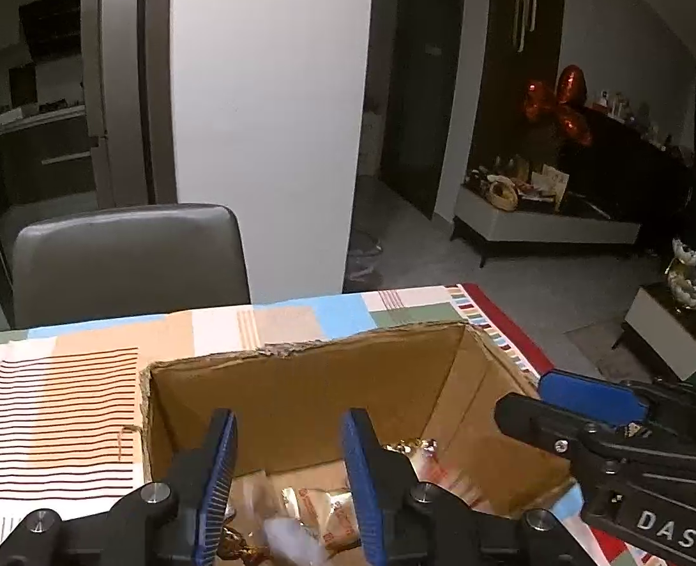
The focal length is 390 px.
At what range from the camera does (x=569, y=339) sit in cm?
181.7

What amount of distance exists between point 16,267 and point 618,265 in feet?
12.253

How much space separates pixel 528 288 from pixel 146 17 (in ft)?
7.420

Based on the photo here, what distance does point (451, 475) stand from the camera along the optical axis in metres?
0.316

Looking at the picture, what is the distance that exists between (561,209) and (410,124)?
1.340m

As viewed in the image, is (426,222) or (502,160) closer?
(502,160)

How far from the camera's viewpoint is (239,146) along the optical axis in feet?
3.681

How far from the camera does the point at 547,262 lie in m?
2.563

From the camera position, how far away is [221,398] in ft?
0.771

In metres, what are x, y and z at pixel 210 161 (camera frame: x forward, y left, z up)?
(1.115, 0.409, 0.380)

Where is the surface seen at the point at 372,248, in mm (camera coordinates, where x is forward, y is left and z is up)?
(1766, -112, 157)

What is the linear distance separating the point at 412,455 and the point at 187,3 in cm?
116.8

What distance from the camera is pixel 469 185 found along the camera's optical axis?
235.5 centimetres

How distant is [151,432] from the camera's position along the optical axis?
0.562 feet

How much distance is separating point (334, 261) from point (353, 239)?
37.9 centimetres

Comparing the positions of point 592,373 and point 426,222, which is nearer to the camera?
point 592,373

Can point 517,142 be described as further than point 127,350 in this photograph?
Yes

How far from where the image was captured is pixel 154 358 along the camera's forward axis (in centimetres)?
40.8

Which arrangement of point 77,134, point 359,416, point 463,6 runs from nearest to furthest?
1. point 359,416
2. point 463,6
3. point 77,134

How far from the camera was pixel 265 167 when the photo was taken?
1.192 metres

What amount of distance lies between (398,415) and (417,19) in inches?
124.14

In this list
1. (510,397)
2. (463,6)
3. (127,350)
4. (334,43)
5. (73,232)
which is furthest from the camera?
(463,6)

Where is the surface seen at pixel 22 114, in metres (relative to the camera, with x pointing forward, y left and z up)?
(2.016, 2.376, 1.393)
